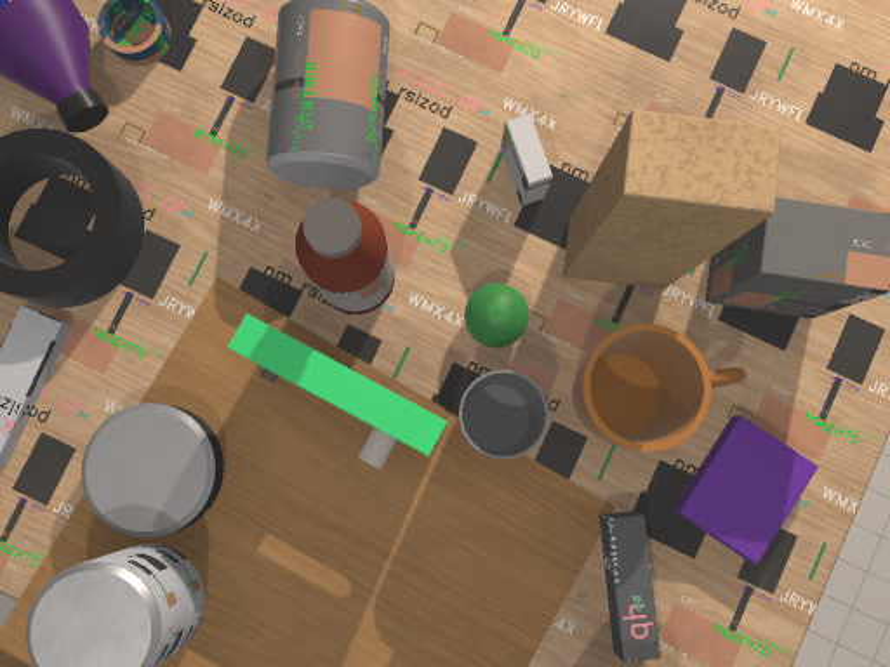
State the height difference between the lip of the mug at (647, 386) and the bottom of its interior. 88mm
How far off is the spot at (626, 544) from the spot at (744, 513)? 83mm
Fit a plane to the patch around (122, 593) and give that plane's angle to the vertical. 90 degrees
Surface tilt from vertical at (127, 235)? 1 degree
